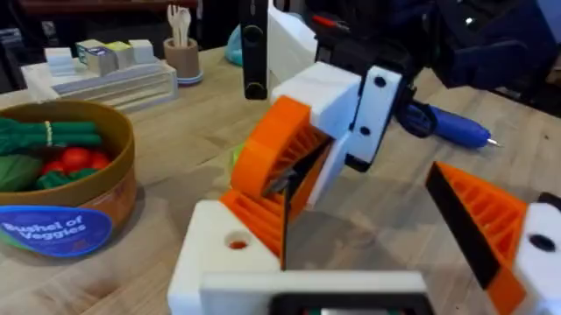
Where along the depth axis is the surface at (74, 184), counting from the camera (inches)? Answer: 9.4 in
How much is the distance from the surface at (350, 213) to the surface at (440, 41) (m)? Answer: 0.216 m
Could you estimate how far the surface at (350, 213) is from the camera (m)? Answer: 0.399 m
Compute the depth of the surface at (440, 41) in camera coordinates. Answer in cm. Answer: 27.2 cm
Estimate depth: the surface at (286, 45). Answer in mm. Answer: 271 mm
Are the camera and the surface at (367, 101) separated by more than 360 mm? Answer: No
